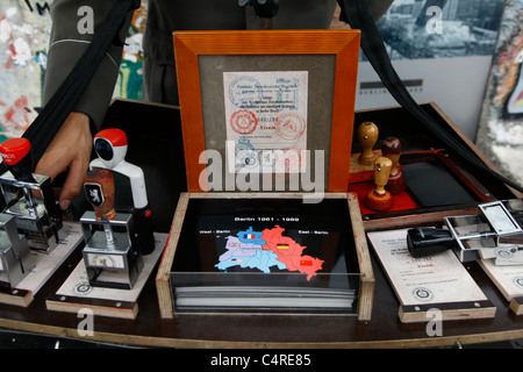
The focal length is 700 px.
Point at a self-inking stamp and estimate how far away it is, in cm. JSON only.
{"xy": [124, 183], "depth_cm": 68.4}
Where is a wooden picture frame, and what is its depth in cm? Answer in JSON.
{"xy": [266, 51], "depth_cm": 69.2}
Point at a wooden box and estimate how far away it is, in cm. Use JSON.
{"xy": [267, 137], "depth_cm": 72.9}
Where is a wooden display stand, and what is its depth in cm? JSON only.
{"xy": [314, 134], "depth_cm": 72.6}
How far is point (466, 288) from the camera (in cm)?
66.1
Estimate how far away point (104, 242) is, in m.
0.657
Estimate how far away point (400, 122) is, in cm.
95.9
